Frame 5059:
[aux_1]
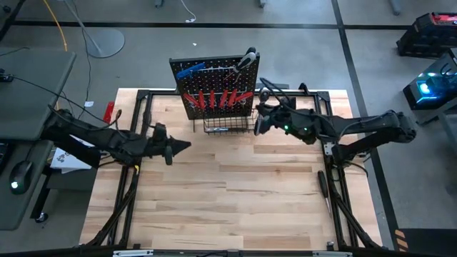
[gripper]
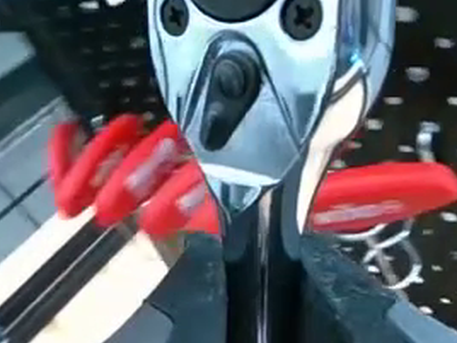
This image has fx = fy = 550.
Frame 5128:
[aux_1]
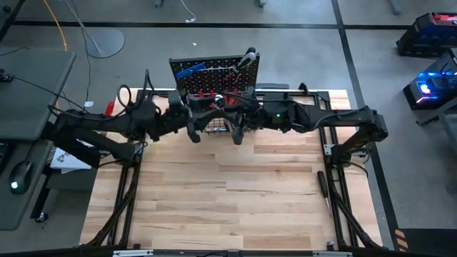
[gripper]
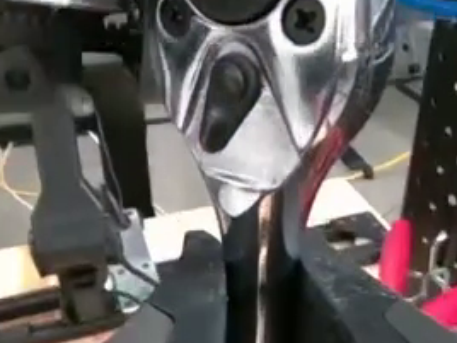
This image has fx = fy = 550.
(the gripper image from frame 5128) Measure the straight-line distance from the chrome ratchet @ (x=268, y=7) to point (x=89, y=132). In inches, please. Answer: Somewhere around 32.8 inches.
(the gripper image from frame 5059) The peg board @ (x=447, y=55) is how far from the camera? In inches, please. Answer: It's 7.8 inches away.
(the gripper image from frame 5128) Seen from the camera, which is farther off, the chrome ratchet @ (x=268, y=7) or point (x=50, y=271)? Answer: Point (x=50, y=271) is more distant.
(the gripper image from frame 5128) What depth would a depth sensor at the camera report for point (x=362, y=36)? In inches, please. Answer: Around 3.0 inches.
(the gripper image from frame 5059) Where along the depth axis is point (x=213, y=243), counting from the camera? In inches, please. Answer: 3.8 inches, roughly.
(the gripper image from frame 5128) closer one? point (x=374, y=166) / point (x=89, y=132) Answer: Point (x=89, y=132) is the nearer one.
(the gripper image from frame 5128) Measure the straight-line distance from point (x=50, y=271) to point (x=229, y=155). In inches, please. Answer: Just about 19.9 inches.
